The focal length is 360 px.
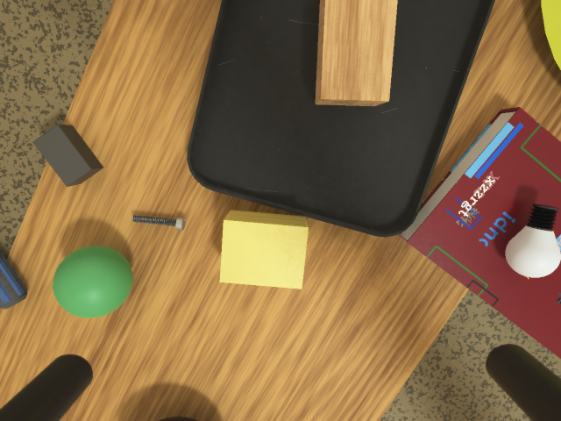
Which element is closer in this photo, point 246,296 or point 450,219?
point 450,219

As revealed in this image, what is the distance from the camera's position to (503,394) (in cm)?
34.2

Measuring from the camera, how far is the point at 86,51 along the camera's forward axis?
0.28m

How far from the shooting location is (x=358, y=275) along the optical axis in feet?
1.04

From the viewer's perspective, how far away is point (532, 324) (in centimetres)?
30.0

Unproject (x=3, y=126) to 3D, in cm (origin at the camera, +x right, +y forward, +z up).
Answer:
(-22.6, 29.3, 6.8)

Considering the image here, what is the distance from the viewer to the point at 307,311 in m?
0.32

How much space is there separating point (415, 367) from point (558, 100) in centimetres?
25.8

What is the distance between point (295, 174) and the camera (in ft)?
0.97

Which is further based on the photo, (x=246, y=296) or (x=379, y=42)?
(x=246, y=296)

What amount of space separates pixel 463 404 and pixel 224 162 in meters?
0.32

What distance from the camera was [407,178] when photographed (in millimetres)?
298

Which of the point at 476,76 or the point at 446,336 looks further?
the point at 446,336

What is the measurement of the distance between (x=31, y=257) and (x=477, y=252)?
37.5cm

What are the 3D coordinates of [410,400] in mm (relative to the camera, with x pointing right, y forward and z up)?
(124, 343, -181)

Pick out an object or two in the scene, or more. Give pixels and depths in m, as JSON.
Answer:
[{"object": "bolt", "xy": [161, 221], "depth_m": 0.300}, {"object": "ball", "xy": [92, 281], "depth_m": 0.262}, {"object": "bulb", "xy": [536, 245], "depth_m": 0.257}, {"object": "block", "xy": [264, 249], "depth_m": 0.272}, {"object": "tray", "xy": [330, 146], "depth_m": 0.293}, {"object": "book", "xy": [493, 216], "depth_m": 0.282}]

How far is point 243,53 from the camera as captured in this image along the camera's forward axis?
279 millimetres
